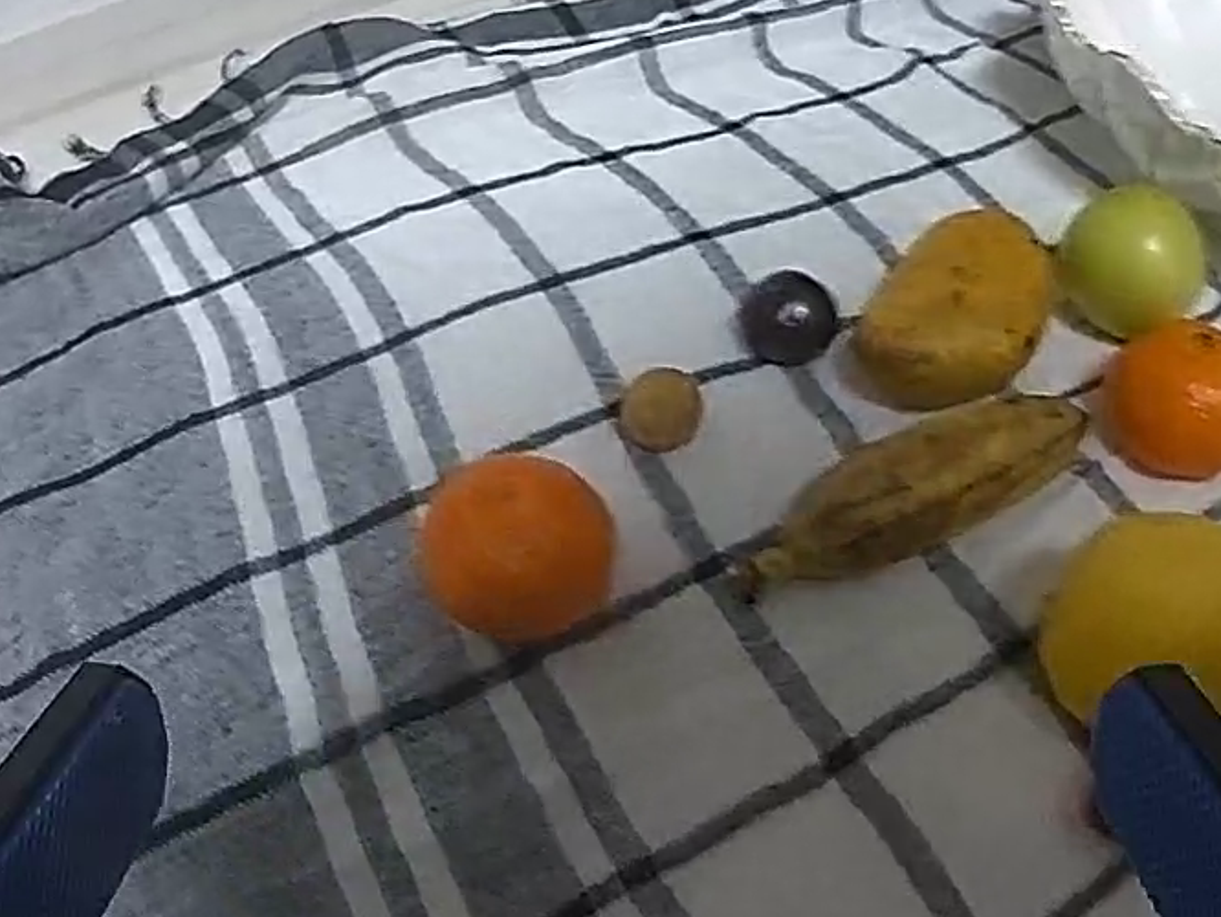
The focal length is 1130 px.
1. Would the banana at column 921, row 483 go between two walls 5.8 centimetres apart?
yes
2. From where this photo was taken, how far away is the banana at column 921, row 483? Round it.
~27 centimetres
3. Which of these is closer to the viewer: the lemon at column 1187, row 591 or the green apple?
the lemon
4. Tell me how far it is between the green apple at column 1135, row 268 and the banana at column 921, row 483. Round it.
~11 centimetres
